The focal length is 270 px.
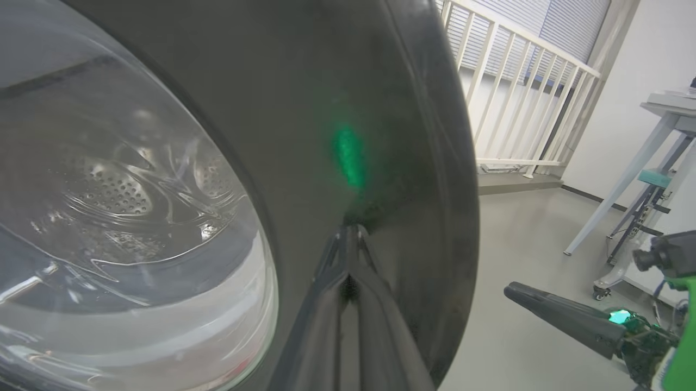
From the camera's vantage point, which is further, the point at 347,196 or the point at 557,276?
the point at 557,276

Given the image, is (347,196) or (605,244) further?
(605,244)

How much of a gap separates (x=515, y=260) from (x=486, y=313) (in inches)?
14.98

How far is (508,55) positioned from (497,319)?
130.5 centimetres

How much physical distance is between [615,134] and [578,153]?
0.24m

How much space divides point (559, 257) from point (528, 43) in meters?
1.09

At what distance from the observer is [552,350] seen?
713 mm

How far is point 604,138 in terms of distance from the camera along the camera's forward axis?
68.19 inches

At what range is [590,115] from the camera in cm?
179.5

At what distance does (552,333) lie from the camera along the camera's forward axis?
0.77m

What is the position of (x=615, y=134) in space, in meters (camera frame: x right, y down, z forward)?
(1.780, -0.358, 1.677)

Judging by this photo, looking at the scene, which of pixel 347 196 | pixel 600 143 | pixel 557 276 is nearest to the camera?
pixel 347 196

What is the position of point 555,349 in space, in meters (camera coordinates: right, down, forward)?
(0.588, 0.454, 0.718)

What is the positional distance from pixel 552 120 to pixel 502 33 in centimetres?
80.9

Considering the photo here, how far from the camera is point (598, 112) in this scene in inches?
68.77

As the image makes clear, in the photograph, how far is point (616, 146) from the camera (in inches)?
66.02

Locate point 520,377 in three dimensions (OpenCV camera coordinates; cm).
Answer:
(42.8, 46.6, 62.9)

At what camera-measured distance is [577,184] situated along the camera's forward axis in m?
1.89

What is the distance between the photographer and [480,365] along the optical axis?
652mm

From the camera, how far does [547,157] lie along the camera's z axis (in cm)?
190.7

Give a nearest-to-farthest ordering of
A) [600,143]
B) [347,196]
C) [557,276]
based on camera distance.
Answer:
[347,196] < [557,276] < [600,143]

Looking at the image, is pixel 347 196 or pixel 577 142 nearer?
pixel 347 196

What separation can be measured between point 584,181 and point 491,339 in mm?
1787
